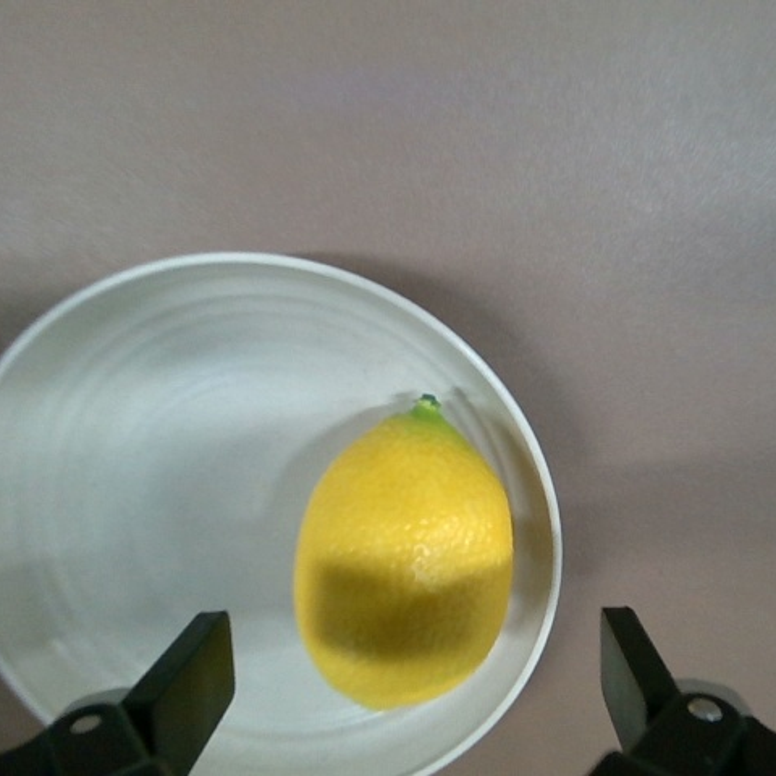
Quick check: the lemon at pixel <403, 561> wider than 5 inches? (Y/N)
N.
